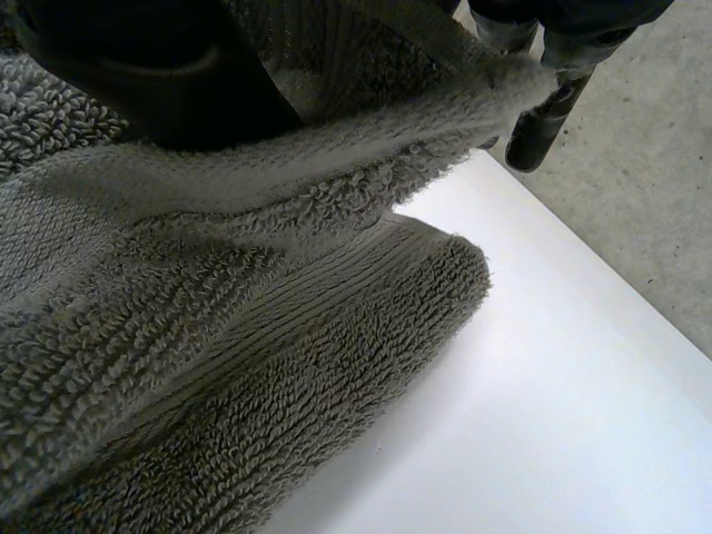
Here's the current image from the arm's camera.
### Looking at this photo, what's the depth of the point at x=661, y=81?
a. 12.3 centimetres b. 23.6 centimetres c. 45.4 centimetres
c. 45.4 centimetres

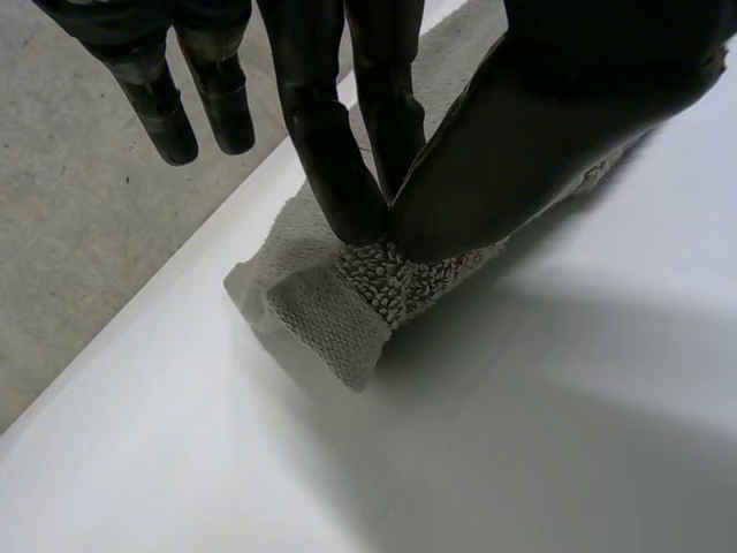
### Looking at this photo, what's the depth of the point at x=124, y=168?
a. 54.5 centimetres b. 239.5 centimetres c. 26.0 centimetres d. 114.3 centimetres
a. 54.5 centimetres

